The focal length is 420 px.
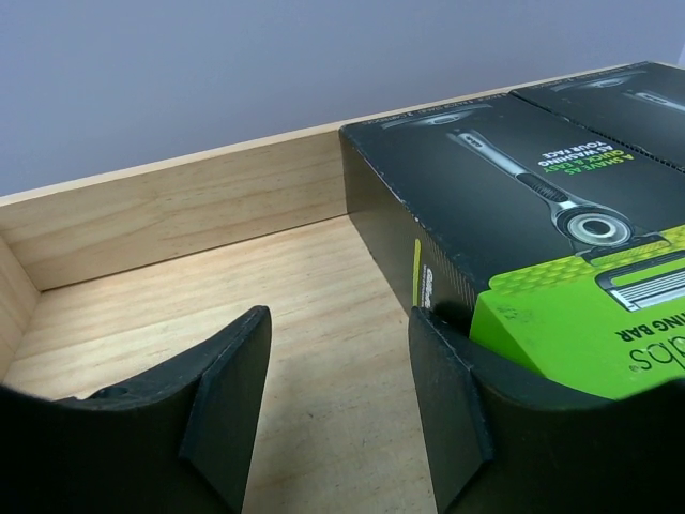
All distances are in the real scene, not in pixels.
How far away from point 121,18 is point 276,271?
14.5 centimetres

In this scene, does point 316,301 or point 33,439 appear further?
point 316,301

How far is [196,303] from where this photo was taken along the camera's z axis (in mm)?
200

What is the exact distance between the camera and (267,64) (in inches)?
9.40

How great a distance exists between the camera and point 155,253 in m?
0.224

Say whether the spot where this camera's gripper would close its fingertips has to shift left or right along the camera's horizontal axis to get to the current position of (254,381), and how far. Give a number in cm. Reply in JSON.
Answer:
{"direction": "left", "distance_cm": 2.2}

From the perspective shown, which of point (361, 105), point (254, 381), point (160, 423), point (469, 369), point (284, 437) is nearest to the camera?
point (160, 423)

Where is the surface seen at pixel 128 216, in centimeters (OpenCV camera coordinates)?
(-10.6, -1.9, 21.1)

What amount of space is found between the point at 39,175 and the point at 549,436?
0.271m

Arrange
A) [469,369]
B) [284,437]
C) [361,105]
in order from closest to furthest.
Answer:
1. [469,369]
2. [284,437]
3. [361,105]

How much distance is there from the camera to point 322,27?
9.41 inches

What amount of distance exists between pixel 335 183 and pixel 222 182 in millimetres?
61

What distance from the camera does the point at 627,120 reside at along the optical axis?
0.187 meters

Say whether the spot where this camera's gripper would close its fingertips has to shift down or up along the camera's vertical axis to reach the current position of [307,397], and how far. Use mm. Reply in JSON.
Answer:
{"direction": "down", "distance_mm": 33}

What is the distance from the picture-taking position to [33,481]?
0.042 m

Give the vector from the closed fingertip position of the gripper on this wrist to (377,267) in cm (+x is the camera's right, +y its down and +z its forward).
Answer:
(2.1, -1.3, 5.8)

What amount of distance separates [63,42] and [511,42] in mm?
267

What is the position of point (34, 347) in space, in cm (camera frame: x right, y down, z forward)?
(-13.7, 4.1, 18.7)

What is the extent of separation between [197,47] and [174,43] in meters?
0.011

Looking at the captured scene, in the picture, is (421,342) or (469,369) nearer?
(469,369)

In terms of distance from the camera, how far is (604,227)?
12.9 cm

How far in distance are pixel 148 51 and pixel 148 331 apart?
142 mm

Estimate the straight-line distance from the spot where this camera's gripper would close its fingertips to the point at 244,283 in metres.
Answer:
0.074

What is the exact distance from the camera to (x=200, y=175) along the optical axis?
21.2cm

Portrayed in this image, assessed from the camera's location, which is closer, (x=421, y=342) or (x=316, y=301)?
(x=421, y=342)

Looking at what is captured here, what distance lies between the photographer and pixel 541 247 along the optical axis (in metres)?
0.125

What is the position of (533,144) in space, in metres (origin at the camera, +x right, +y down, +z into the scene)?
(0.082, -0.048, 0.179)
